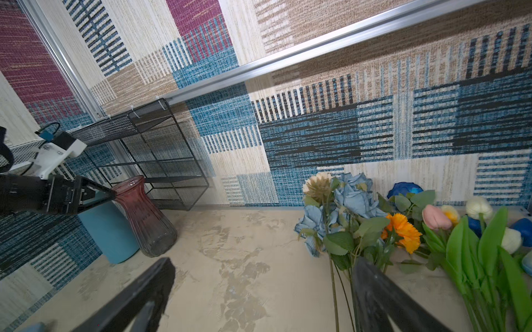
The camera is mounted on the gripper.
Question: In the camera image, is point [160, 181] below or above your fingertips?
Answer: Above.

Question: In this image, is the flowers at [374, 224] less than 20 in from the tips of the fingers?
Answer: Yep.

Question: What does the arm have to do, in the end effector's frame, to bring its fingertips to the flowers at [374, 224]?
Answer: Right 7.2 in / down 5.2 in / forward 6.8 in.

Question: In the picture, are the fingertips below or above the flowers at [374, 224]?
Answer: Below.

